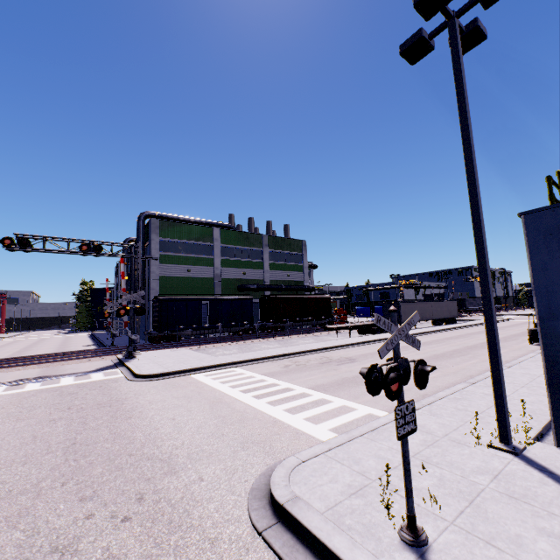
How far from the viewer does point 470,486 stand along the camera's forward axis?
4613 mm

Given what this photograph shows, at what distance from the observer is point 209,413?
930 cm

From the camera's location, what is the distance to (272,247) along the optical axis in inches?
1750

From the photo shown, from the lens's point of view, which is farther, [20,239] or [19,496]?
[20,239]

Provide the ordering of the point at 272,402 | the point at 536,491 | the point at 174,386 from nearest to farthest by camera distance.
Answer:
1. the point at 536,491
2. the point at 272,402
3. the point at 174,386

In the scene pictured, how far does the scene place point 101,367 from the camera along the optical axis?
62.1ft

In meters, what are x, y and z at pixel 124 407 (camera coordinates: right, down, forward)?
(-5.74, 4.70, 10.34)

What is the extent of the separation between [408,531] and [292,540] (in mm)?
1563

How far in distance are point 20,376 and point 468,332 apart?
39500 mm

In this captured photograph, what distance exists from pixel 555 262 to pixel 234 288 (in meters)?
36.1

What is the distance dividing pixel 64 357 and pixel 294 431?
2356 centimetres

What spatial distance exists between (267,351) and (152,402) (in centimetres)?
1137

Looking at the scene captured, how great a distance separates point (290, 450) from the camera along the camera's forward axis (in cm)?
661

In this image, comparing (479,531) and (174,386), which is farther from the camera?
(174,386)

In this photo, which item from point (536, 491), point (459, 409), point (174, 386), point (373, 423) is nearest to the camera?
point (536, 491)

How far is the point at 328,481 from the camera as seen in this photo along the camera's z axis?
4902mm

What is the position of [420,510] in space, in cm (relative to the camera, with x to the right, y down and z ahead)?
(206, 339, 411)

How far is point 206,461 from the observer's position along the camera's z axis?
6270 millimetres

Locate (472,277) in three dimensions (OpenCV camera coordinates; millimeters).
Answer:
(43669, -495, 63375)

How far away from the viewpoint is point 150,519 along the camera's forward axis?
456cm

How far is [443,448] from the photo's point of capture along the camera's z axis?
5.85 meters

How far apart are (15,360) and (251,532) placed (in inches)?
1110
